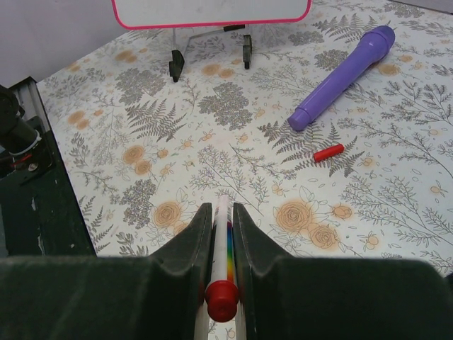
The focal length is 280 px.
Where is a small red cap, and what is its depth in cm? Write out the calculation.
Position in the image: (222, 294)
Edge pixels: (221, 280), (221, 321)
Span in the image = 321 - 280 = 41 px
Real span ~ 1.1 cm
Depth = focal length * real span / span in the image = 280 * 1.1 / 41 = 7.5 cm
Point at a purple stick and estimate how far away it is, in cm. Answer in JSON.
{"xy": [376, 42], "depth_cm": 42.7}
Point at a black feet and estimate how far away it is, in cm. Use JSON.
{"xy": [177, 64], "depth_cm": 56.6}
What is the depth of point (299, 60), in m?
0.512
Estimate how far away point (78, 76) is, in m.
0.693
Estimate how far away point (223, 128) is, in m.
0.456
